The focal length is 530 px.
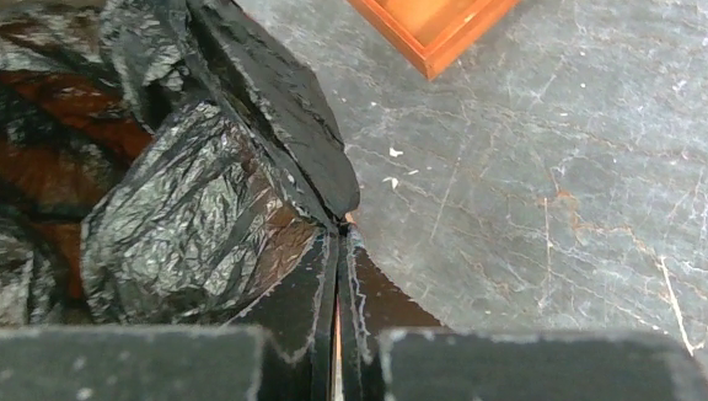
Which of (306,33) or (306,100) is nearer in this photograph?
(306,100)

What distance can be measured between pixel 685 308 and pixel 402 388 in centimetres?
41.8

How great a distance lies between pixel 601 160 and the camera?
0.401 meters

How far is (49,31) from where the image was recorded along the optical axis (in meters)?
0.203

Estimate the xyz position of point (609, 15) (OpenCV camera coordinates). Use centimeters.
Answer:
(20.0, -14.6, 41.2)

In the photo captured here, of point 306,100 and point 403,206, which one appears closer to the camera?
point 306,100

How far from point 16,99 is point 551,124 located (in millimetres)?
354

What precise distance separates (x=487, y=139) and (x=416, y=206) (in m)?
0.077

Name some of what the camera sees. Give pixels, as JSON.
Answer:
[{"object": "film", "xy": [157, 220]}]

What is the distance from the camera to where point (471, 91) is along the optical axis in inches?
16.88

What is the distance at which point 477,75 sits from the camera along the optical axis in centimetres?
42.9

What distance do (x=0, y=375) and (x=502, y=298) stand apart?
0.399 meters

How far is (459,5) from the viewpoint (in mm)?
435

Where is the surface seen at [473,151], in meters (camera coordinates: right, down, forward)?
(0.095, -0.039, 0.422)

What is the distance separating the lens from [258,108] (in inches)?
5.60

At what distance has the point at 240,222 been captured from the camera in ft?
0.515

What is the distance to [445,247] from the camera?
0.418 m

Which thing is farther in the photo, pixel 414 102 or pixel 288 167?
pixel 414 102
